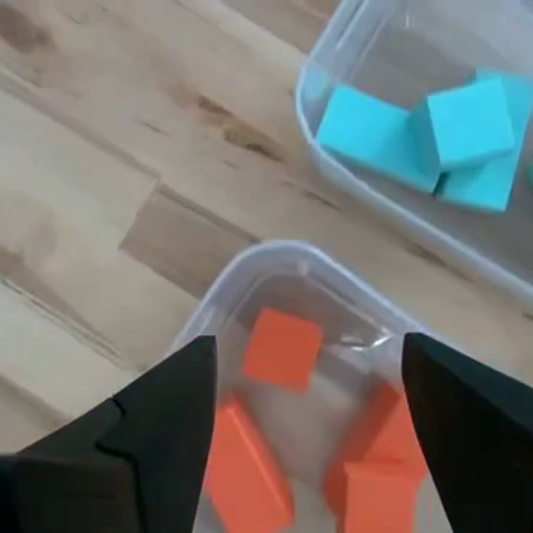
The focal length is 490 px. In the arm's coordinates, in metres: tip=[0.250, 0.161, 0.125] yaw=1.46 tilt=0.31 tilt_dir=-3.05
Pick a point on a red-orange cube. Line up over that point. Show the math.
Red-orange cube: pixel (285, 342)
Where the gripper would land: (308, 292)
Gap right in the picture ≈ -0.011 m
Gap up in the picture ≈ -0.018 m
Picture right, in the arm's axes = (cos(yaw), sin(yaw)) = (cos(1.46), sin(1.46)) = (0.111, 0.994)
Picture up, in the arm's axes = (-sin(yaw), cos(yaw)) = (-0.994, 0.111)
Move = gap right × picture right + gap up × picture up = -0.011 × (0.111, 0.994) + (-0.018) × (-0.994, 0.111) = (0.017, -0.013) m
Target = tip + move = (0.250, 0.161) + (0.017, -0.013) = (0.267, 0.148) m
Distance to move = √(0.017² + (-0.013)²) = 0.021 m
Lined up before moving (within 0.02 m)? 0.021 ≥ 0.02, so no
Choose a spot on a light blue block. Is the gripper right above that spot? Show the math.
Light blue block: pixel (366, 133)
Where the gripper would land: (308, 292)
Gap right in the picture ≈ 0.025 m
Gap up in the picture ≈ 0.075 m
Picture right, in the arm's axes = (cos(yaw), sin(yaw)) = (cos(1.46), sin(1.46)) = (0.111, 0.994)
Picture up, in the arm's axes = (-sin(yaw), cos(yaw)) = (-0.994, 0.111)
Move = gap right × picture right + gap up × picture up = 0.025 × (0.111, 0.994) + 0.075 × (-0.994, 0.111) = (-0.072, 0.033) m
Target = tip + move = (0.250, 0.161) + (-0.072, 0.033) = (0.178, 0.194) m
Distance to move = √((-0.072)² + 0.033²) = 0.079 m
Lined up (within 0.02 m)? 0.079 ≥ 0.02, so no
